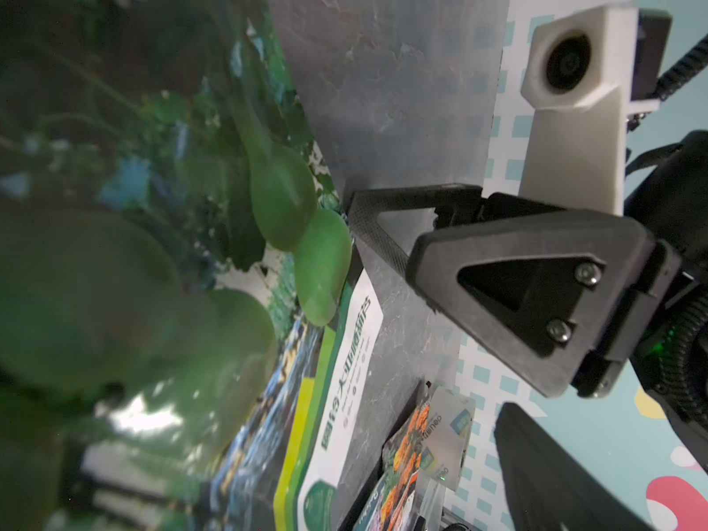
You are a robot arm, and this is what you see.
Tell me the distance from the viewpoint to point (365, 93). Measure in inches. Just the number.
5.2
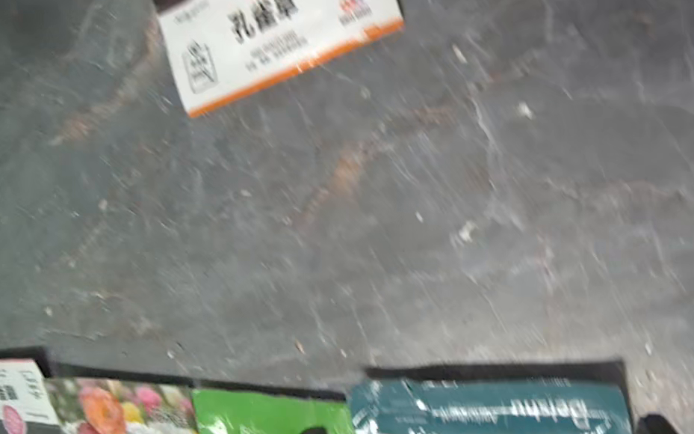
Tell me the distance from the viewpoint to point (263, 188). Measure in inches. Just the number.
9.3
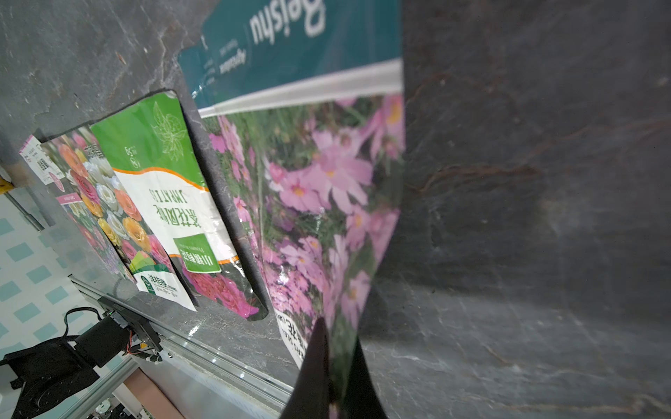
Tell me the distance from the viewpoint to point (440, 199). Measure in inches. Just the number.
3.1
